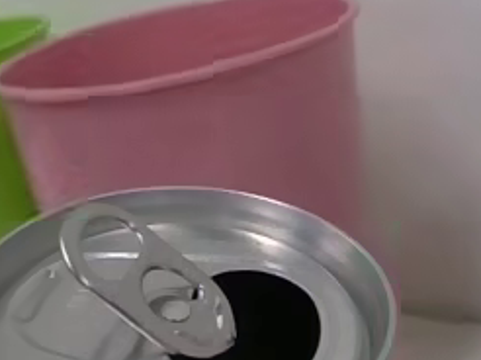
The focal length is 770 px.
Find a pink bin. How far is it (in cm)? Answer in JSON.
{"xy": [280, 96], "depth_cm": 29.0}
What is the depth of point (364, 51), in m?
0.444
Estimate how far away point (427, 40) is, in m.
0.421
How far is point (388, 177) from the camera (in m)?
0.472
